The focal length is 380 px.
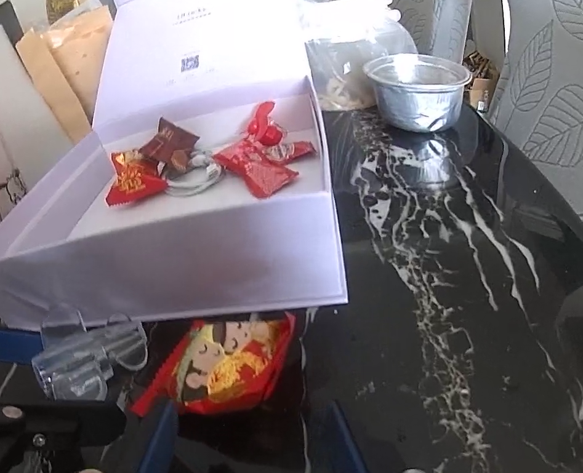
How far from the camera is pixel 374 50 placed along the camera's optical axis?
0.336 meters

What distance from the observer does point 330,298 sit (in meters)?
0.176

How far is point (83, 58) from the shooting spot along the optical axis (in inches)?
15.20

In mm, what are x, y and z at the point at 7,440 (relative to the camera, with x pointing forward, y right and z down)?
(75, -83, 56)

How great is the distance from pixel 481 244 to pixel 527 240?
3.2 cm

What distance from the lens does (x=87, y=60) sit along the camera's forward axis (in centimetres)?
39.1

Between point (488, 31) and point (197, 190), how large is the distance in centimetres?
223.9

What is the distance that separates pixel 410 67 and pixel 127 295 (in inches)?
13.20

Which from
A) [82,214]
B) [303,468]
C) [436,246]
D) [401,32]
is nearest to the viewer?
[303,468]

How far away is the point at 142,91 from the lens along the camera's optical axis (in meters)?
0.345

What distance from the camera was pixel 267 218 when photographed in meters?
0.150

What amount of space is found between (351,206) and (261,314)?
0.099 metres

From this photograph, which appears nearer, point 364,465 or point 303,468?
point 364,465

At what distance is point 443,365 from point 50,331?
19.6cm

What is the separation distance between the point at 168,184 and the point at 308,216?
7.00 inches

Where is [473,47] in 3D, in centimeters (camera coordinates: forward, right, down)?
(199.9, 116.6, -124.6)

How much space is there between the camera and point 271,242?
0.158 m

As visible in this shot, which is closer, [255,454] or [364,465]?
[364,465]

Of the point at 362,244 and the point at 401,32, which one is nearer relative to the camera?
the point at 362,244

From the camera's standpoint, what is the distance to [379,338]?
15.6 centimetres

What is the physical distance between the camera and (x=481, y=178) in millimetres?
250

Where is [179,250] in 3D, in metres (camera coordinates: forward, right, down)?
(0.161, -0.049, 0.006)

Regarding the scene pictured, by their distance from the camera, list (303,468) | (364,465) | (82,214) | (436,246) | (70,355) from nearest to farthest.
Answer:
(364,465) < (303,468) < (70,355) < (436,246) < (82,214)
